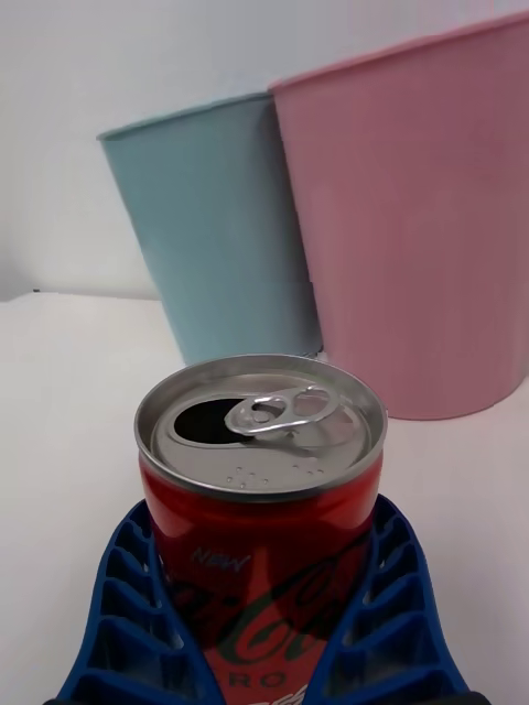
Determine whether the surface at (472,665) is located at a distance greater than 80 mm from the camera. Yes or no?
yes
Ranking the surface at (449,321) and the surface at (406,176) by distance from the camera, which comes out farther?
Of the surface at (449,321) and the surface at (406,176), the one sitting further away is the surface at (449,321).
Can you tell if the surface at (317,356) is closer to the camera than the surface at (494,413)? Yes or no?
no
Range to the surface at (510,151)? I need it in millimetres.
The image puts the surface at (510,151) at a depth of 222 mm.
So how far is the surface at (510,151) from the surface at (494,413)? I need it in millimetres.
The Euclidean distance from the surface at (510,151) to the surface at (494,413) measures 166 mm.
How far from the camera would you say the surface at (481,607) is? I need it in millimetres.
The surface at (481,607) has a depth from the camera of 193 mm.
